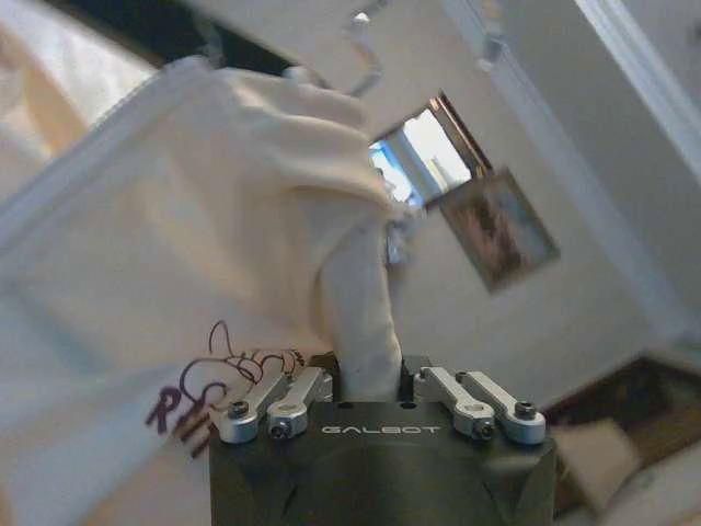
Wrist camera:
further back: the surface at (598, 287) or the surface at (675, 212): surface at (598, 287)
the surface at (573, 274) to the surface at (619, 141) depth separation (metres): 0.5
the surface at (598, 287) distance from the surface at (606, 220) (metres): 0.5
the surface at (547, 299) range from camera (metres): 3.4
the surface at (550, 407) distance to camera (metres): 3.2
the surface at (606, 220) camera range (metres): 3.3
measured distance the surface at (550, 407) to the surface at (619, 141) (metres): 1.9
